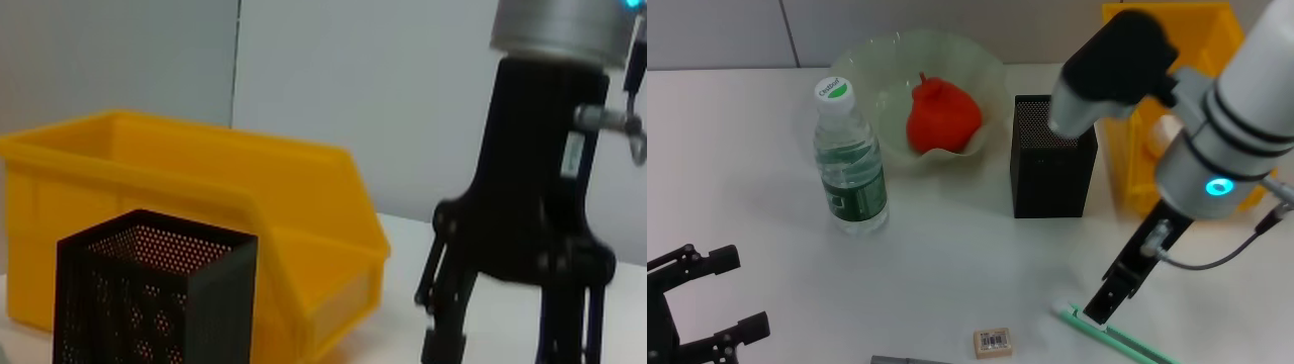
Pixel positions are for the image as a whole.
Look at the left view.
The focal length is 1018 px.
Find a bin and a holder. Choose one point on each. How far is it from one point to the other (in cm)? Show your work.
Bin: pixel (197, 210), depth ≈ 56.3 cm
Holder: pixel (147, 361), depth ≈ 45.7 cm
Gap across the image ≈ 5.8 cm
Depth gap = 56.3 - 45.7 = 10.6 cm
Total distance = sqrt(gap across the image^2 + depth gap^2) = sqrt(5.8^2 + 10.6^2) = 12.1 cm
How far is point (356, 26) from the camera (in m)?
0.98
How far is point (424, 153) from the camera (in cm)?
96.9
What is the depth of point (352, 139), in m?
1.00
